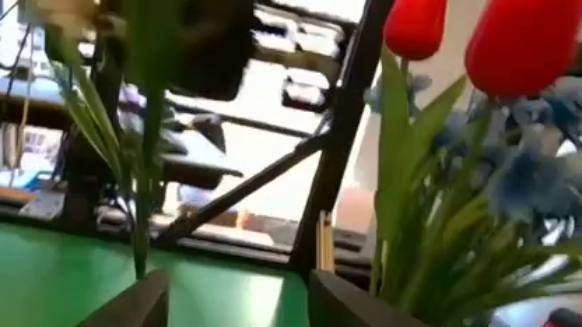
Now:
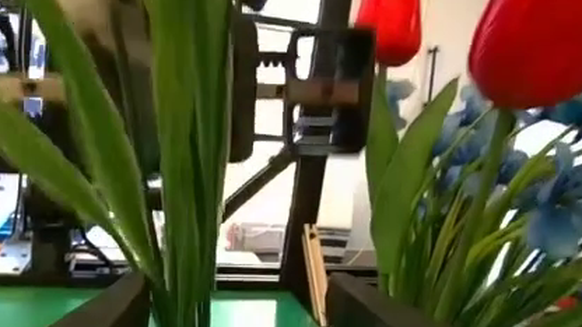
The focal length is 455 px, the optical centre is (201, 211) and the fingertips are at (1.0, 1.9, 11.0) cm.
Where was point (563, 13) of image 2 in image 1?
[537, 23]
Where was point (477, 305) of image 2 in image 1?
[461, 270]
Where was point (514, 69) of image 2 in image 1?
[499, 66]
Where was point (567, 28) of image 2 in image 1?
[540, 35]
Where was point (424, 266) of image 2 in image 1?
[418, 241]
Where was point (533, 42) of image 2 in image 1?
[513, 44]
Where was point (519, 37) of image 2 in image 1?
[503, 39]
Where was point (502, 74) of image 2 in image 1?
[489, 69]
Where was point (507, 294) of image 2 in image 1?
[485, 262]
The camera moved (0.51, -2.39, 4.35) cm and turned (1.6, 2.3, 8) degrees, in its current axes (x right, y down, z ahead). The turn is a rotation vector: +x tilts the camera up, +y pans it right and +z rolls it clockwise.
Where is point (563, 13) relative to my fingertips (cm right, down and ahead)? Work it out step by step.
Match in image 1: (537, 23)
Lens distortion: small
Corrected for the turn = (537, 23) rotated by (-1.6, -2.3, -8) degrees = (479, 1)
Parallax in x = 479 − 563 = -84 px
Pixels from centre = 479 − 201 = 278 px
Depth = (focal length × move right − pixels from centre × move ahead) / parallax = (455 × 0.51 − 278 × 4.35) / (-84) = (232.05 − 1209.3) / (-84) = -977.25 / (-84) = 11.6 cm
Right of the camera ≈ 9.4 cm
Down from the camera ≈ -5.1 cm
Offset = (right, down, depth) − fingertips = (9.4, -5.1, 11.6) − (1.0, 1.9, 11.0) = (8.4, -7.0, 0.6) cm
If I closed now, would that point be between the fingertips? no
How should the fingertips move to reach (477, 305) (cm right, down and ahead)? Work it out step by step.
Match in image 1: (461, 270)
Lens distortion: small
Corrected for the turn = (461, 270) rotated by (-1.6, -2.3, -8) degrees = (444, 247)
Parallax in y = 247 − 305 = -58 px
Pixels from centre = 247 − 211 = 36 px
Depth = (focal length × move down − pixels from centre × move ahead) / parallax = (455 × (-2.39) − 36 × 4.35) / (-58) = (-1087.45 − 156.6) / (-58) = -1244.05 / (-58) = 21.4 cm
Right of the camera ≈ 13.2 cm
Down from the camera ≈ 4.5 cm
Offset = (right, down, depth) − fingertips = (13.2, 4.5, 21.4) − (1.0, 1.9, 11.0) = (12.2, 2.6, 10.4) cm
If I closed now, would that point be between the fingertips? no
